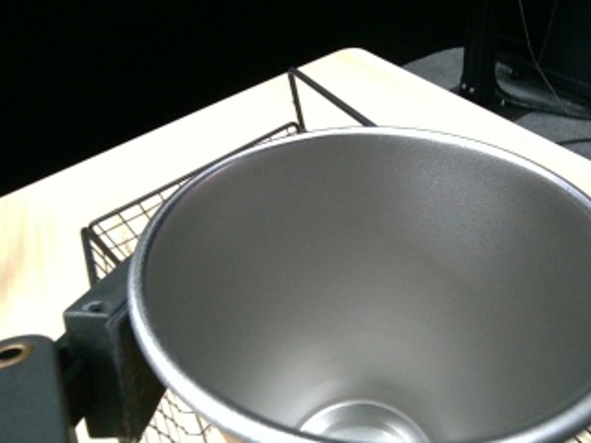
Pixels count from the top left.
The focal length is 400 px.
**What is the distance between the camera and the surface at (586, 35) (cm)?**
115.9 cm

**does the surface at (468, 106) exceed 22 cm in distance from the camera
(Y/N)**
Y

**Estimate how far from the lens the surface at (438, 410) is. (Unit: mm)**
111 mm

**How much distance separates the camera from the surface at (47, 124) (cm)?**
86.8 cm

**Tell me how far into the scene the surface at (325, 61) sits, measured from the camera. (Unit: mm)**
495 mm

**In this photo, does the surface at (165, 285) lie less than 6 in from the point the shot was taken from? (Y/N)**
Y

